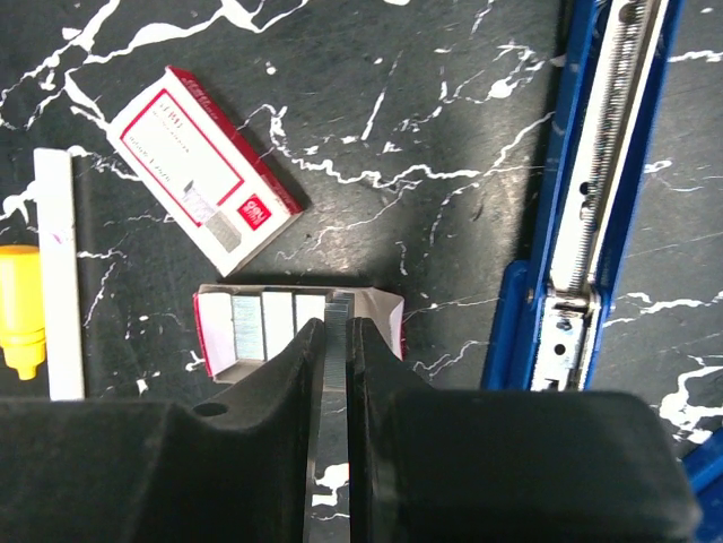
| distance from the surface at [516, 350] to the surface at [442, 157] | 7 cm |
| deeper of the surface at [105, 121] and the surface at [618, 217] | the surface at [105, 121] |
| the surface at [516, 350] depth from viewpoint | 15 cm |
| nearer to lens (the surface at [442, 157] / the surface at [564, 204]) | the surface at [564, 204] |
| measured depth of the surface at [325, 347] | 15 cm |
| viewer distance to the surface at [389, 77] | 15 cm |
